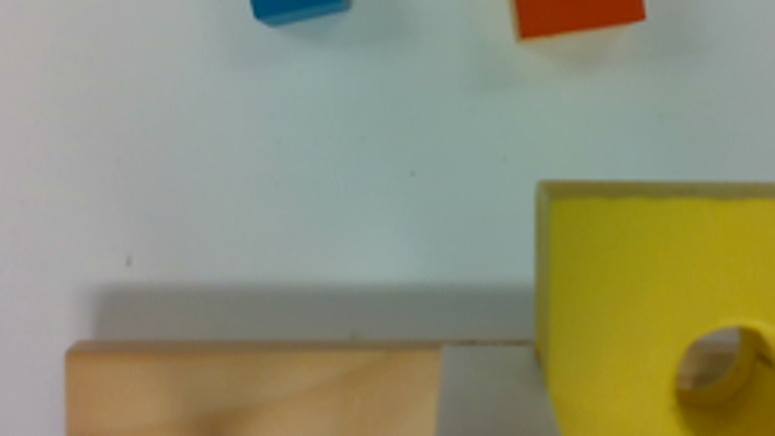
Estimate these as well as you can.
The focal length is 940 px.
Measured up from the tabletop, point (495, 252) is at zero centimetres.
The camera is thirty-three centimetres above the tabletop.
